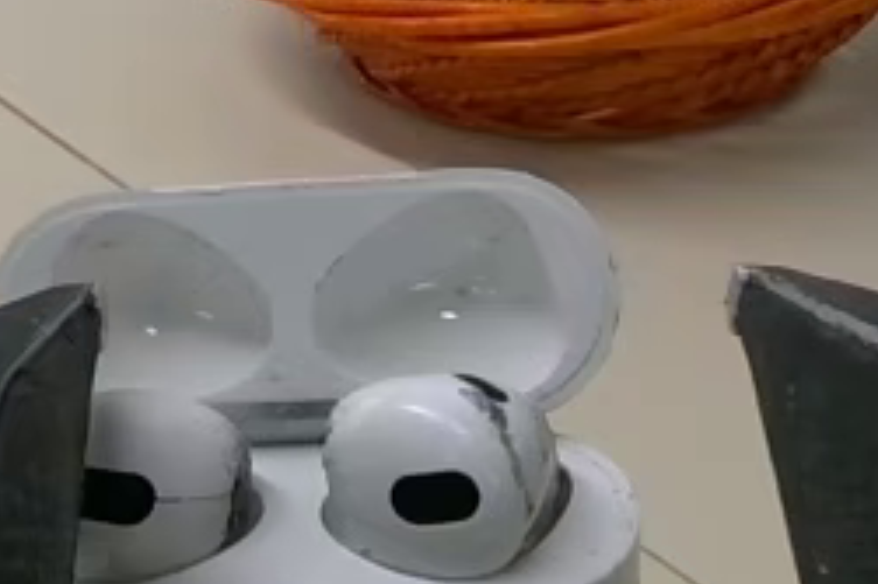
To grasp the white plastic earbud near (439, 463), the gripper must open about 2.2 cm.
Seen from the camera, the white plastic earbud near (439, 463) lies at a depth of 11.7 cm.
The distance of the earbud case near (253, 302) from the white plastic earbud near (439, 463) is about 3.0 cm.
